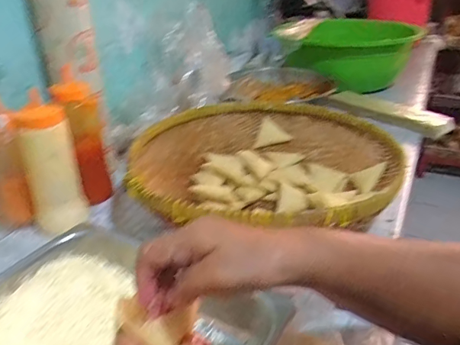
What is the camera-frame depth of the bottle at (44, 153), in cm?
64.3
